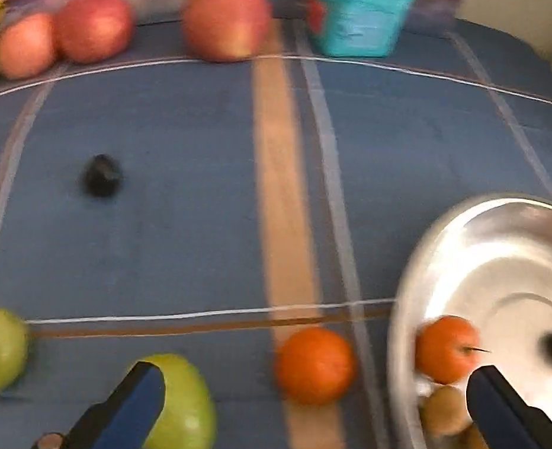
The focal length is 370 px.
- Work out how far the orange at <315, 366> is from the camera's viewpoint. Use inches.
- 5.8 inches
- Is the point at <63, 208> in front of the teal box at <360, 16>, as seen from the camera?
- yes
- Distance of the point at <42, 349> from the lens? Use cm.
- 16.6 centimeters
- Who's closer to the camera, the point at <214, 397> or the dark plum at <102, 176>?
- the point at <214, 397>
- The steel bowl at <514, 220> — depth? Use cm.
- 20.6 centimeters
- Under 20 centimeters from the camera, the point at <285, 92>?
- no
